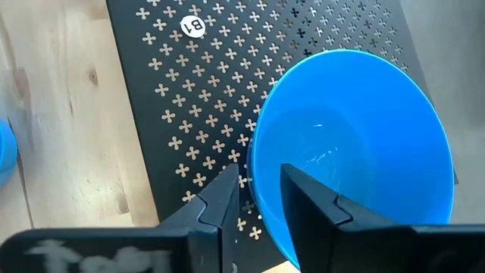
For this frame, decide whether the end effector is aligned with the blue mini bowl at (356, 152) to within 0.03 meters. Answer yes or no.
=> no
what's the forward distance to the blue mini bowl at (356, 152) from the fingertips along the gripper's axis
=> 5.5 centimeters
